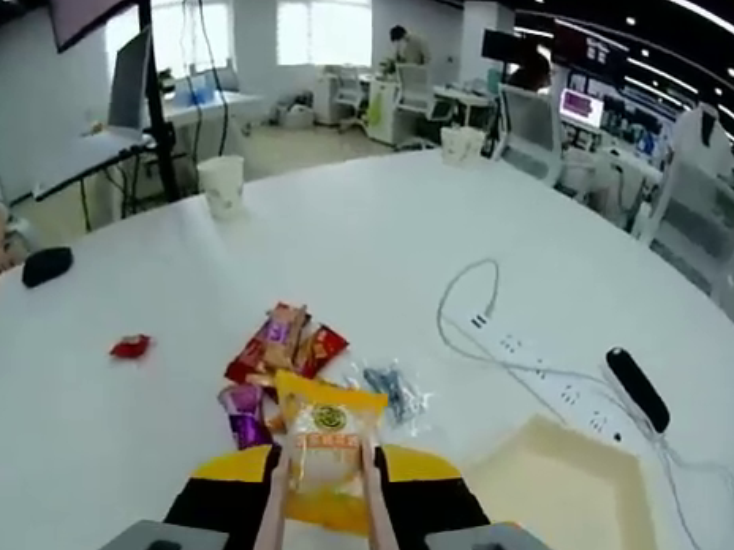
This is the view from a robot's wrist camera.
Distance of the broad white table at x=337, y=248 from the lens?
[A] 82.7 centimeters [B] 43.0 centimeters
B
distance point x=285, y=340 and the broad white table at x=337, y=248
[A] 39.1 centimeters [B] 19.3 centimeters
B
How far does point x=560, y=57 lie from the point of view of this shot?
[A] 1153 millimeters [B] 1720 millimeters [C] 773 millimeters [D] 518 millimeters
B
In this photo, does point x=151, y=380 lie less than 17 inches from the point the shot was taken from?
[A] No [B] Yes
B
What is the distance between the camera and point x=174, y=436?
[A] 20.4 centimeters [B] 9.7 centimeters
A
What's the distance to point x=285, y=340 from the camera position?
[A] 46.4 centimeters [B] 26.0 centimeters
B
